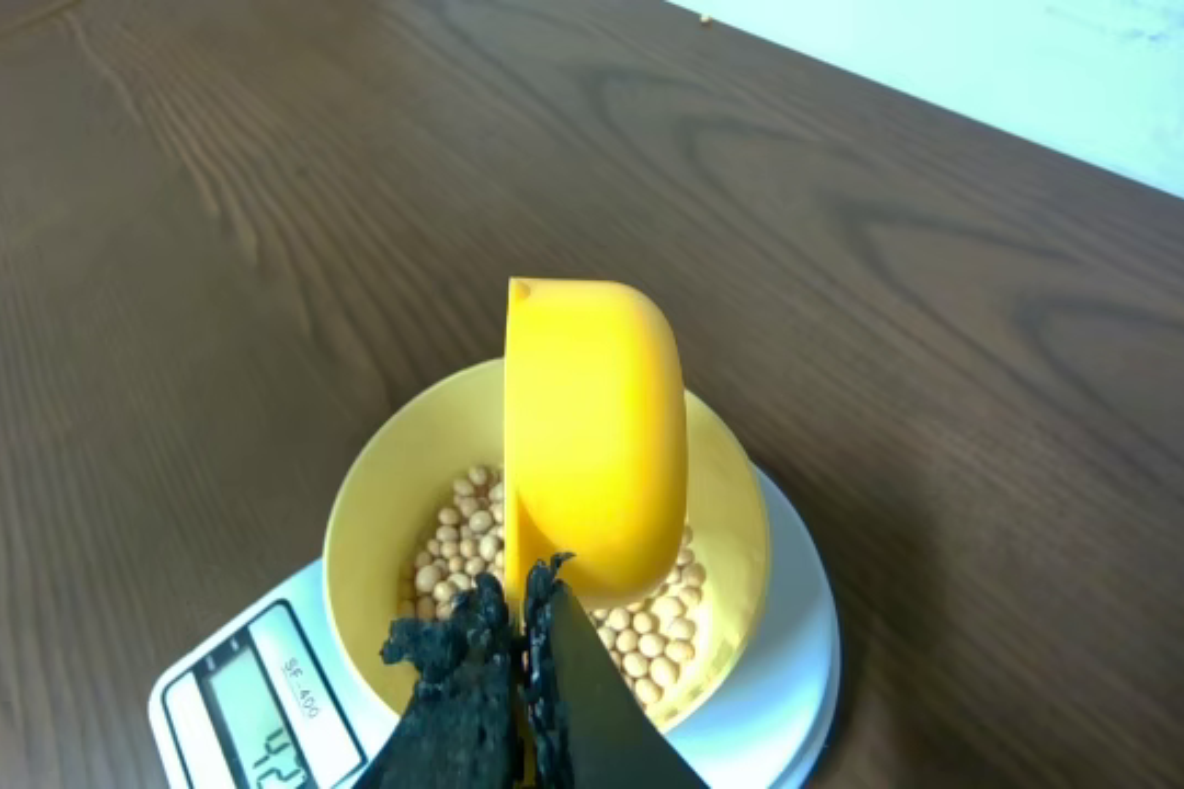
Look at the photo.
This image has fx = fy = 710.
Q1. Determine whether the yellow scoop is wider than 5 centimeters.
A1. no

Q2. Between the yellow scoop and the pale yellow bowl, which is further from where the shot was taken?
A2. the pale yellow bowl

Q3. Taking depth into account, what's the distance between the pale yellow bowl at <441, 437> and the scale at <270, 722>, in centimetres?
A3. Around 11.1 centimeters.

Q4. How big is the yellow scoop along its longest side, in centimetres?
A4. Somewhere around 5.6 centimeters.

